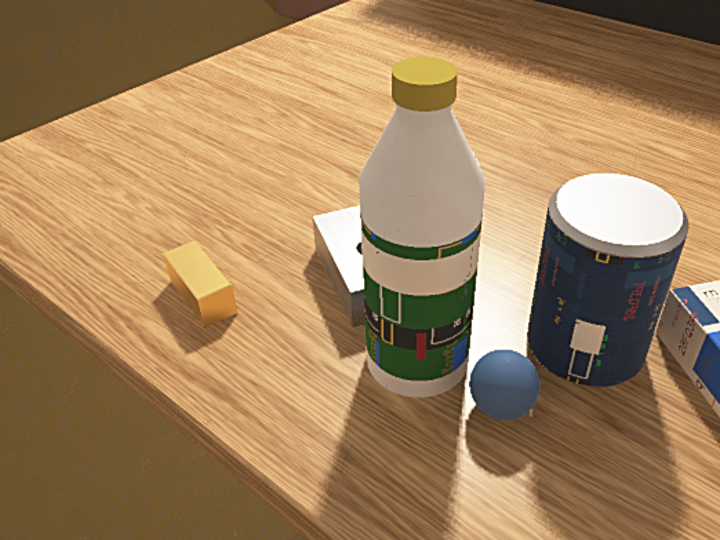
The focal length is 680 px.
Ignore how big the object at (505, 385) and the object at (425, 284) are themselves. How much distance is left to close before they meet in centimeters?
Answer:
1
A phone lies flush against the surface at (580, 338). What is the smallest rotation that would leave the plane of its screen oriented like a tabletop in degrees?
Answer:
90
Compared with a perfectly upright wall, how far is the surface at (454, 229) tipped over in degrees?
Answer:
0
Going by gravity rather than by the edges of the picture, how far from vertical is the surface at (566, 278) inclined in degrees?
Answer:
0
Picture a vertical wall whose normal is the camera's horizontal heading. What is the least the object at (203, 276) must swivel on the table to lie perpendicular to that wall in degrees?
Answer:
32
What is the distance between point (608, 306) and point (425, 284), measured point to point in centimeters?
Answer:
10
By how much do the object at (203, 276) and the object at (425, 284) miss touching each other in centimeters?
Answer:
9
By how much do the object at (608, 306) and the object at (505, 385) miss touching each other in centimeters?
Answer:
2
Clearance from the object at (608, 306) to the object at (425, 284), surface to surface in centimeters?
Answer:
4
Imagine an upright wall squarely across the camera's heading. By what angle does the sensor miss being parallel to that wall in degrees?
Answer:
41
